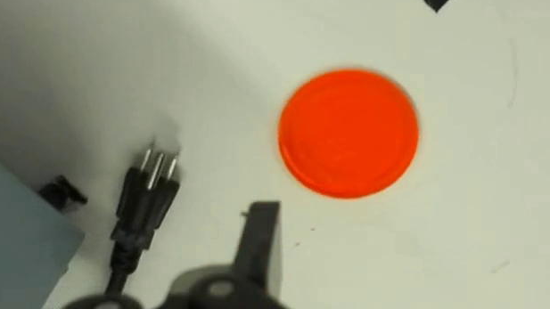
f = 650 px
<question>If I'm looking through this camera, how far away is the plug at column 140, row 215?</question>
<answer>0.318m.</answer>
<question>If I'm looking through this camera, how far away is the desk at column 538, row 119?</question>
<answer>0.302m.</answer>
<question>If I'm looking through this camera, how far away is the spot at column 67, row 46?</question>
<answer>0.300m.</answer>
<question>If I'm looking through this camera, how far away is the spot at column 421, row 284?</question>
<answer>0.347m.</answer>
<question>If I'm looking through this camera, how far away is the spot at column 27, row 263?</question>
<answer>0.264m.</answer>
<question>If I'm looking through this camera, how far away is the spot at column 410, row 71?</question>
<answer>0.296m.</answer>
